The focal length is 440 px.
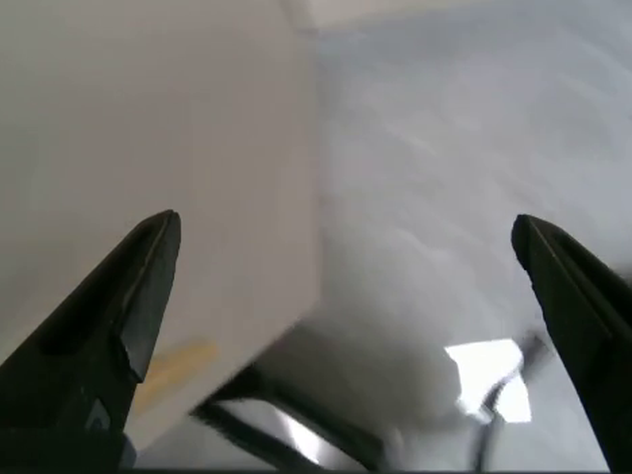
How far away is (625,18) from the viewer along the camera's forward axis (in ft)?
2.182

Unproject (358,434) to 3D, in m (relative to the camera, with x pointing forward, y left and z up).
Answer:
(0.741, -0.070, -0.333)

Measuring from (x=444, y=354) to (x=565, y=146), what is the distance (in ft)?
1.232

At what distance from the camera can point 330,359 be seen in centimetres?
73.2

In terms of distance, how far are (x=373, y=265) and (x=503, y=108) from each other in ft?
1.053

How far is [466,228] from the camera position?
68.9 centimetres

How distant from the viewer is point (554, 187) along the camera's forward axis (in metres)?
0.683

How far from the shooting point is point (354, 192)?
72.2 centimetres

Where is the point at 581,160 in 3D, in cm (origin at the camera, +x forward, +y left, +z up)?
(67.7, -40.9, 11.9)

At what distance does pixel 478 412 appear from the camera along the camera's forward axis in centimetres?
71.9

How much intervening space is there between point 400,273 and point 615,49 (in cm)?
47.5

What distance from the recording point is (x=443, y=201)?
69.9cm

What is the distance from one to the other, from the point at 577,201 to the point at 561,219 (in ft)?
0.114

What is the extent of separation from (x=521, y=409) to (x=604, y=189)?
1.212 feet

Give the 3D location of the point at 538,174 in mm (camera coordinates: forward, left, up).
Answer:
(686, -345, 97)

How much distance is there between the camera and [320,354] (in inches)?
28.91

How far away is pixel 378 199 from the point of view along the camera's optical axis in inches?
28.16

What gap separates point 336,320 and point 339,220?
16.3 centimetres
